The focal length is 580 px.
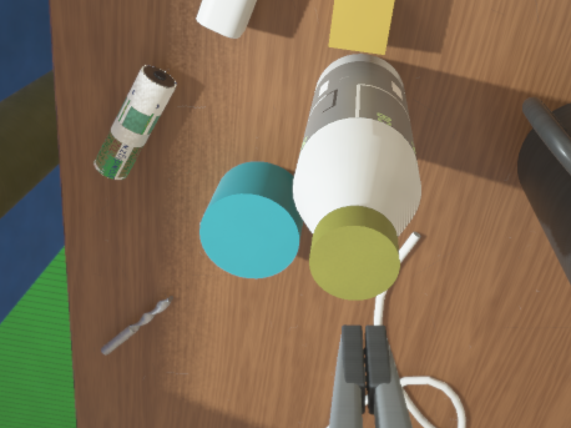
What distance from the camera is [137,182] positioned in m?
0.380

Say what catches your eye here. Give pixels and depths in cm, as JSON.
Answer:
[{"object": "battery", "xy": [135, 122], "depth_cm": 33.5}, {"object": "bottle", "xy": [357, 176], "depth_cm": 20.9}, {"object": "cube", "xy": [362, 16], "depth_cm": 28.1}, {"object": "cylinder", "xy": [252, 221], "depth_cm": 33.4}]

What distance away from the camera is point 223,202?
0.330m

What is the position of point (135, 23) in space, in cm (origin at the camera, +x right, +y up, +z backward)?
(-8.3, 10.6, -32.7)

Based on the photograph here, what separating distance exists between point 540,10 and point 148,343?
13.72 inches

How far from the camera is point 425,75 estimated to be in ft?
1.052

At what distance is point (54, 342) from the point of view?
175.4 centimetres

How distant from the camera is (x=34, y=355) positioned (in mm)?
1790

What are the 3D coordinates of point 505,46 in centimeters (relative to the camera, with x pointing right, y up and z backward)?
(12.0, 9.1, -30.7)

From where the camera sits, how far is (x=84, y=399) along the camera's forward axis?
1.610ft

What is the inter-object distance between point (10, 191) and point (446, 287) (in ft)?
1.354

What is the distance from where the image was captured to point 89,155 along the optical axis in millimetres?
374

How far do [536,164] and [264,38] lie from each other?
0.164 metres

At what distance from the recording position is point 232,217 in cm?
33.5
